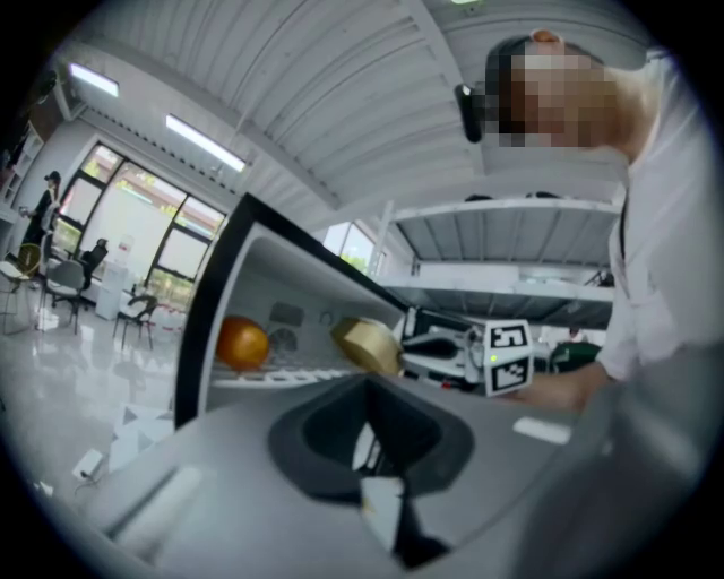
<question>the container @ (x=368, y=343) further from lens than point (x=255, y=313)</question>
<answer>No.</answer>
<question>Camera-to-point (x=361, y=170) range? No need to be exact.</question>
<answer>183 centimeters.</answer>
<question>What's the distance from my viewpoint to point (x=401, y=325)? No need to be exact.</question>
<answer>41 centimeters.</answer>
